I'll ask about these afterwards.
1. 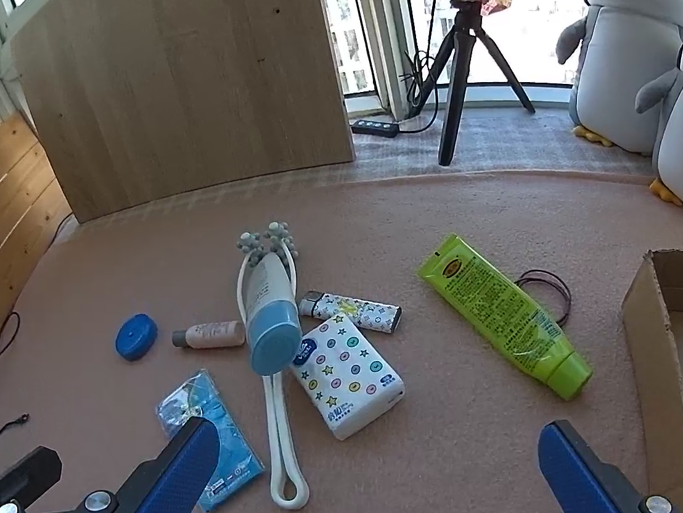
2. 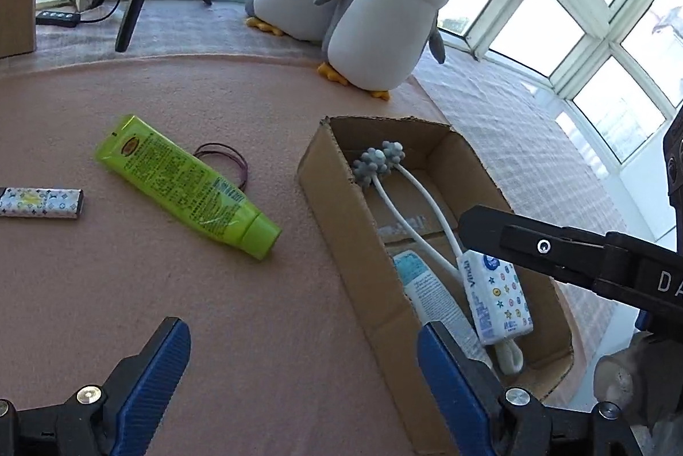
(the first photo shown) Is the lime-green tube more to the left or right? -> right
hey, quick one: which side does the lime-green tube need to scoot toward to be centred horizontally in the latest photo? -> right
